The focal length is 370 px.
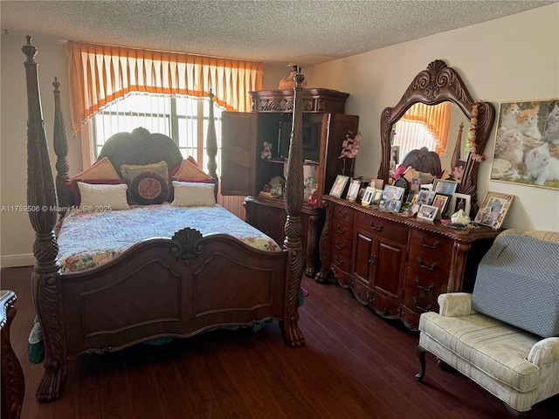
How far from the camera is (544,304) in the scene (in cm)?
204

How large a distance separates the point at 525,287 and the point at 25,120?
4742mm

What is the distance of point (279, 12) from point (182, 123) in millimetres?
2361

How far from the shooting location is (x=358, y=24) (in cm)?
296

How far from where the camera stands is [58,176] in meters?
3.91

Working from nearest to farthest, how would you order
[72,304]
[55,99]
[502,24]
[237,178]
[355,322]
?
[72,304], [502,24], [355,322], [55,99], [237,178]

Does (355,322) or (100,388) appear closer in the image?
(100,388)

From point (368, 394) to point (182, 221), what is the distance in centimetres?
201

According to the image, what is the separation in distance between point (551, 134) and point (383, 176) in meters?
1.50

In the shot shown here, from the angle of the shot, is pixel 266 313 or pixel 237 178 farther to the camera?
pixel 237 178

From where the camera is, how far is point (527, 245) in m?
2.27

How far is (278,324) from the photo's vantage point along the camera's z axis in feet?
10.3

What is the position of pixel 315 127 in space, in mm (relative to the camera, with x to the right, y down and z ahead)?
(426, -969, 4383)

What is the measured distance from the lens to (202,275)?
2.52 m

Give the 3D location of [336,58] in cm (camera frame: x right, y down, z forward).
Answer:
(66, -175, 432)

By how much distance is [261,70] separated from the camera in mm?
4879

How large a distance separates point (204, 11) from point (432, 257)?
2481 mm

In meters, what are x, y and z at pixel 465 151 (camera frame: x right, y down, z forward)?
(1.45, -0.45, 2.91)

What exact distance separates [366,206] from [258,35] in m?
1.85

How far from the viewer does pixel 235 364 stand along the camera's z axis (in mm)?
2545

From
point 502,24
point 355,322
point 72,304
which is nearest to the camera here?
point 72,304

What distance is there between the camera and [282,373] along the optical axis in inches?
97.0

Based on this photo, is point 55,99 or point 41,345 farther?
point 55,99
